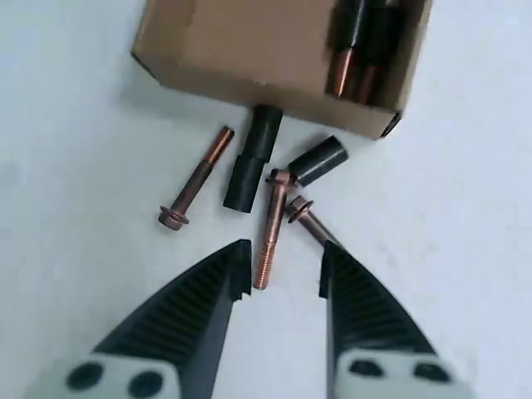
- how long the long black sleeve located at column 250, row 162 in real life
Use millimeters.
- approx. 64 mm
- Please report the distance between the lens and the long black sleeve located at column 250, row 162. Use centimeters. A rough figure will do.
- approx. 22 cm
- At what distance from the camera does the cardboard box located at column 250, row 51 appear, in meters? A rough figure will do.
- approx. 0.24 m
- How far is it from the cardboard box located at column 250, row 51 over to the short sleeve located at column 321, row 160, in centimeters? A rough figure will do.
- approx. 9 cm
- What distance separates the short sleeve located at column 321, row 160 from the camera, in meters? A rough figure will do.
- approx. 0.21 m
